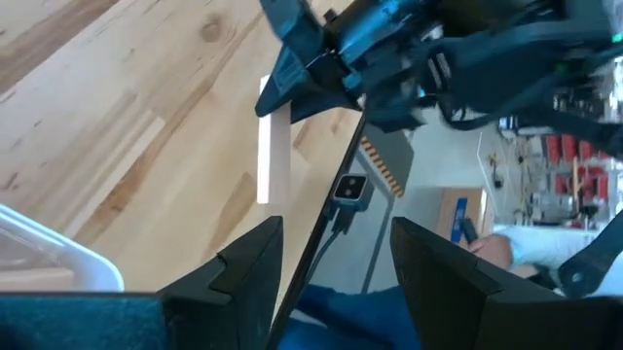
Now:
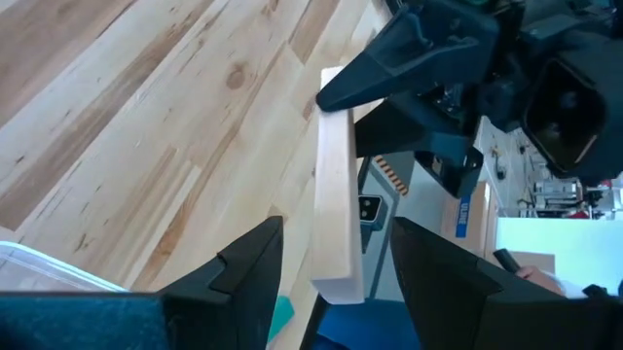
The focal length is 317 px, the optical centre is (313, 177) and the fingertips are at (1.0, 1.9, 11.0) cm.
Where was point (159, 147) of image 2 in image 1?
[115, 90]
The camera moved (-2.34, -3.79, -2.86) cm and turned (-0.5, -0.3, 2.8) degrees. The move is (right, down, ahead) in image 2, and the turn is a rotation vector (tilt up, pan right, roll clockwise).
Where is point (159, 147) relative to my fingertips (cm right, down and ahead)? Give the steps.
Match in image 1: (115, 90)
Lens distortion: small
Without the rotation = (115, 90) rotated by (0.5, 0.3, -2.8) degrees = (113, 97)
Disparity in y = 97 - 147 = -50 px
Pixels from centre = 97 - 177 = -80 px
Depth = (focal length * move down - pixels from centre * move ahead) / disparity = (317 * (-3.79) - (-80) * (-2.86)) / (-50) = (-1201.43 - 228.8) / (-50) = -1430.23 / (-50) = 28.6 cm
Right of the camera = (x - centre x) * depth / focal length = (159 - 313) * 28.6 / 317 = -13.9 cm
Down from the camera = (y - centre y) * depth / focal length = (147 - 177) * 28.6 / 317 = -2.7 cm
Offset = (right, down, depth) - fingertips = (-13.9, -2.7, 28.6) - (1.0, 1.9, 11.0) = (-14.9, -4.6, 17.6) cm
Would closing now pinch that exact spot? no
